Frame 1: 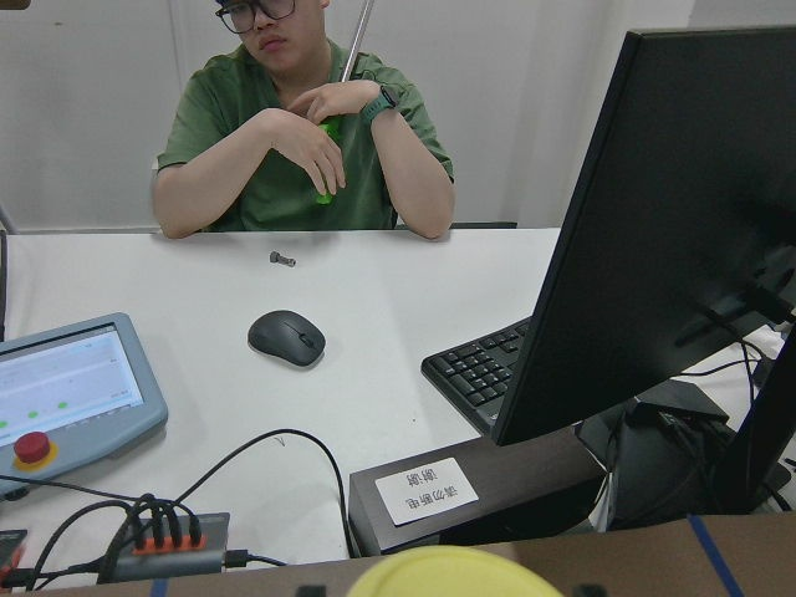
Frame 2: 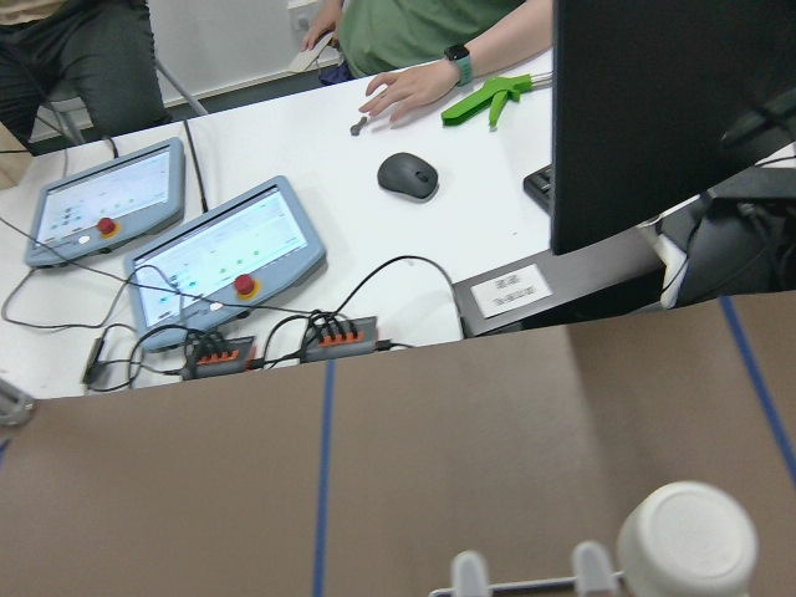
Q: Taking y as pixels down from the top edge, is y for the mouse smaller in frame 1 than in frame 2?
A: no
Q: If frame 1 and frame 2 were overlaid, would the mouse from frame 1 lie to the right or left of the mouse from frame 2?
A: left
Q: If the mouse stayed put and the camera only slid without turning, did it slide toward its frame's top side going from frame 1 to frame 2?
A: no
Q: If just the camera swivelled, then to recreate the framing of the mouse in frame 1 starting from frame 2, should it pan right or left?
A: right
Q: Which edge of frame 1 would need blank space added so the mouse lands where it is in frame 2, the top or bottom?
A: bottom
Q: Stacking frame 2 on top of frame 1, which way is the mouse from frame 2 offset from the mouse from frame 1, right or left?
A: right
